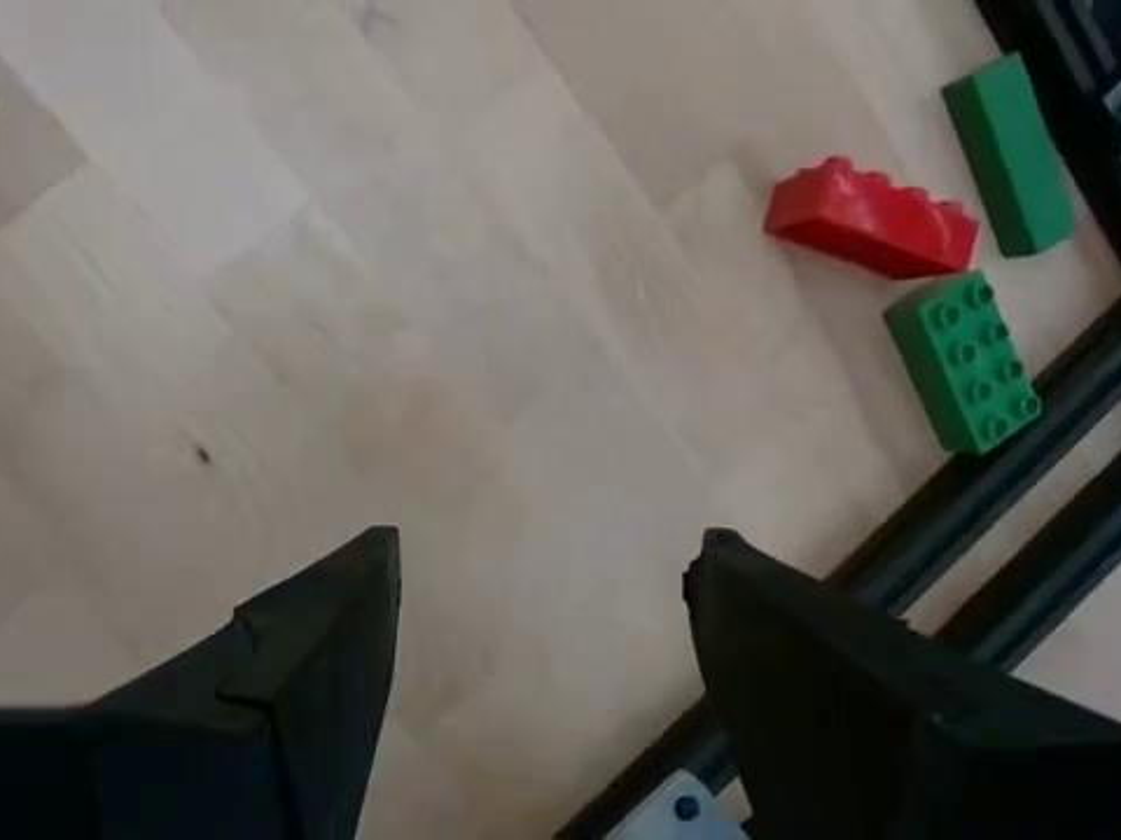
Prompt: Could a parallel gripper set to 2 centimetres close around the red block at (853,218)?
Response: No

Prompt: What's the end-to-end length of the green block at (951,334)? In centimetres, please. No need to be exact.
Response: 7 centimetres

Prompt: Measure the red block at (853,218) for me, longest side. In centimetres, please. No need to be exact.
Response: 7 centimetres

